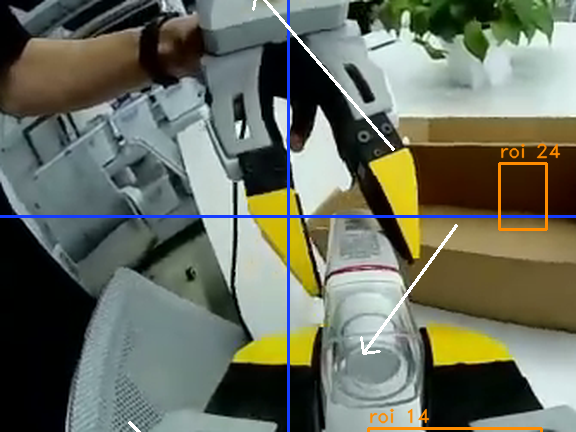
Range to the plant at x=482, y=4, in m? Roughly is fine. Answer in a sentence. The camera depth at the plant at x=482, y=4 is 0.51 metres.
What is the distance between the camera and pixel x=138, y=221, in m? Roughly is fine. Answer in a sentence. The distance from the camera to pixel x=138, y=221 is 1.84 metres.
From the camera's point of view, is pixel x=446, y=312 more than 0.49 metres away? No.
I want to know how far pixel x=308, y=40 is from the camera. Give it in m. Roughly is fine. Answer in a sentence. The camera sees pixel x=308, y=40 at a depth of 0.17 metres.
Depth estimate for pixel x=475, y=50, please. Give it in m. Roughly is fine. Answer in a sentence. Pixel x=475, y=50 lies at roughly 0.52 metres from the camera.
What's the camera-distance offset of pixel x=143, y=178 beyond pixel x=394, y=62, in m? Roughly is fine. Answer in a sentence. Along the optical axis, pixel x=143, y=178 is offset behind pixel x=394, y=62 by 1.56 metres.
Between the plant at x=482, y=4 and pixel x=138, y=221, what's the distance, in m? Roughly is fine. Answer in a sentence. The Euclidean distance from the plant at x=482, y=4 to pixel x=138, y=221 measures 1.81 metres.
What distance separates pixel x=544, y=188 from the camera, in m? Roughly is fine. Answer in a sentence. From the lens, pixel x=544, y=188 is about 0.31 metres away.
